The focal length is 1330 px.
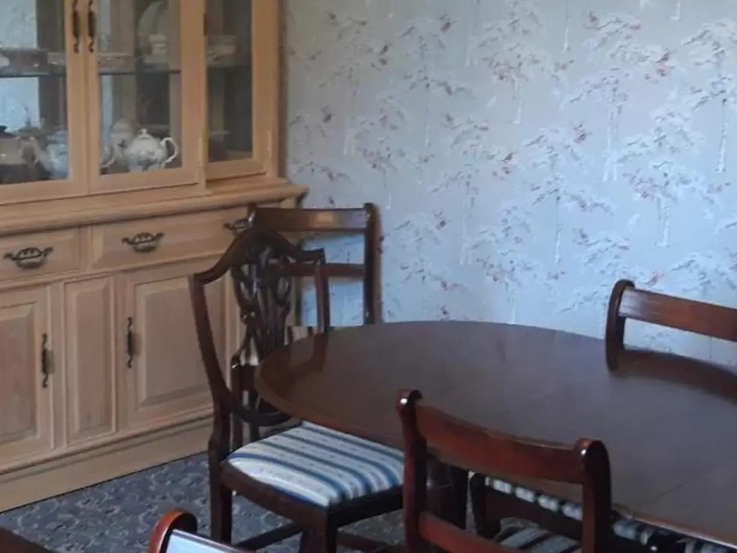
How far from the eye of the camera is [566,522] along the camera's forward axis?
107 inches

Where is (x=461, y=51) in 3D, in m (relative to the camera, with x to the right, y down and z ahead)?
(0.28, -0.68, 4.05)

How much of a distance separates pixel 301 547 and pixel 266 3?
1933 millimetres

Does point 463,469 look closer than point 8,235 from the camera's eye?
Yes

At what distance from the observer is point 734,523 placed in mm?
2052

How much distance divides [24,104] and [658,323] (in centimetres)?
189

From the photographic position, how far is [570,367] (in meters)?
2.90

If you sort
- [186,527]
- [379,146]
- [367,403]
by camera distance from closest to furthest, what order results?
[186,527]
[367,403]
[379,146]

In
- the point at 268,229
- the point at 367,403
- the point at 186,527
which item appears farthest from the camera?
the point at 268,229

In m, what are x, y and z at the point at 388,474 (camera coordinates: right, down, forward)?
(0.04, 0.44, 2.96)

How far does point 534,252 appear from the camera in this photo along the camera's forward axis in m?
3.96

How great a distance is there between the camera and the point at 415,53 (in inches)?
164

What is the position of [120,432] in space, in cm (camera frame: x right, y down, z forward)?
(-76, 48, 406)

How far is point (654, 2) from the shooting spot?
11.8 feet

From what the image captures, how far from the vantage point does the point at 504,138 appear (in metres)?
3.98

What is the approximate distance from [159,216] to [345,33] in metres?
0.88

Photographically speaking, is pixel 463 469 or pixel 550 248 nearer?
pixel 463 469

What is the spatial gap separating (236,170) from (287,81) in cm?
40

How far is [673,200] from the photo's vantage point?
3.63 meters

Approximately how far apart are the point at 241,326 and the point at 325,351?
4.60 ft

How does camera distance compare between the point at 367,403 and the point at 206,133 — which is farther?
the point at 206,133

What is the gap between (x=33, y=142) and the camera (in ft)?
12.5

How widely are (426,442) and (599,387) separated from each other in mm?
679
